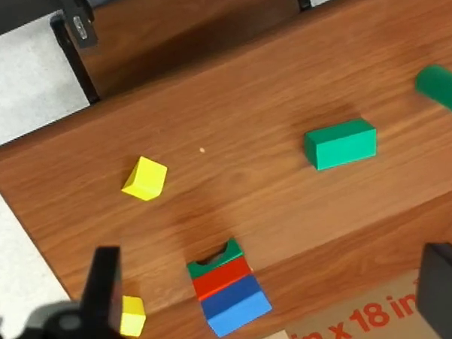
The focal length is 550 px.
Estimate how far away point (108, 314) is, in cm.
12.4
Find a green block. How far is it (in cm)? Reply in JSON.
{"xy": [339, 144], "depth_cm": 52.8}
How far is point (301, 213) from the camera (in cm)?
59.8
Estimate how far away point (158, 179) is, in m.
0.533
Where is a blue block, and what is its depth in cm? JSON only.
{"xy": [238, 304], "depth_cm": 54.3}
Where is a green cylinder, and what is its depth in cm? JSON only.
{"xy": [446, 88], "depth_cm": 50.8}
